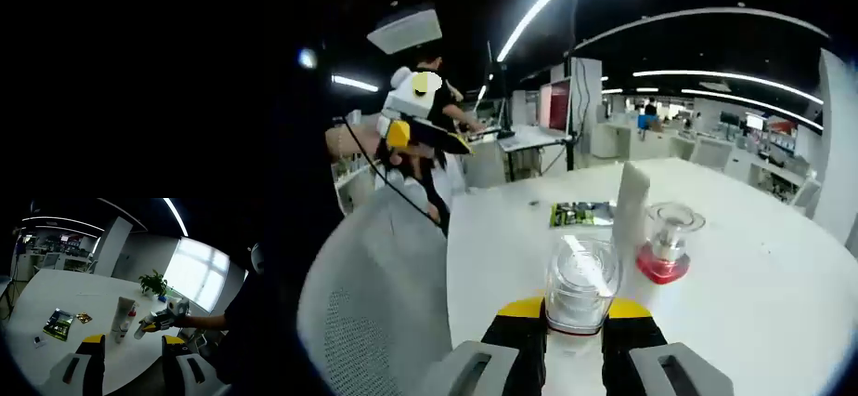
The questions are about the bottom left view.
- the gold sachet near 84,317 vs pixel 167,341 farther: The gold sachet near 84,317
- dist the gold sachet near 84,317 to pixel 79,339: 5.1 inches
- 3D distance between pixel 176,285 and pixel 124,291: 75.0 inches
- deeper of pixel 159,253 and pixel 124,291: Pixel 159,253
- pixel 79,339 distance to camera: 10.2 inches
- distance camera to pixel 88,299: 20.9 inches
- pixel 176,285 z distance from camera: 90.3 inches
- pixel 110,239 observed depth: 95.7 inches
